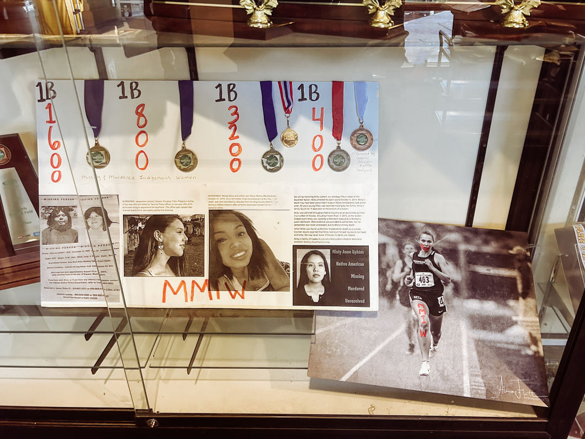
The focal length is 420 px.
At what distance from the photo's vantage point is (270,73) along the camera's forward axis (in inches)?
35.3

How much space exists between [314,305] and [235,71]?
53cm

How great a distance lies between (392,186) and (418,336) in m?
0.35

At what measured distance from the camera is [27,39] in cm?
79

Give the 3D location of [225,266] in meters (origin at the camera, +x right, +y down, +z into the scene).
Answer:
(-0.15, 0.10, 0.93)

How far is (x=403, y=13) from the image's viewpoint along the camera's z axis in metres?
0.76

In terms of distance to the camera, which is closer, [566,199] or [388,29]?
[388,29]

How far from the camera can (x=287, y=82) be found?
2.90ft

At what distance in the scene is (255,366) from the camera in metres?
1.00

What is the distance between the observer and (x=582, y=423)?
3.35ft

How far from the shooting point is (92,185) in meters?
0.80

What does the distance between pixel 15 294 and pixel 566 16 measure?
1269 mm

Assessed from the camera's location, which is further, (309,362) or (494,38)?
(309,362)

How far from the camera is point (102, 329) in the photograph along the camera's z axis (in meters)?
0.94

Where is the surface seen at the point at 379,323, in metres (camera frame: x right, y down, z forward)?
(0.20, 0.24, 0.96)

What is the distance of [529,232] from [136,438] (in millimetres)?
1015

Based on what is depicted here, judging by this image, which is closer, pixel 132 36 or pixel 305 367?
pixel 132 36

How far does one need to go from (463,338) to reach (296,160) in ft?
1.81

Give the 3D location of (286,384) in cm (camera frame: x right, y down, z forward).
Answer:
(-1, 38, 98)

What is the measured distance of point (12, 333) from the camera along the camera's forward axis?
3.32 feet

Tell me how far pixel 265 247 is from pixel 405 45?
1.64 feet
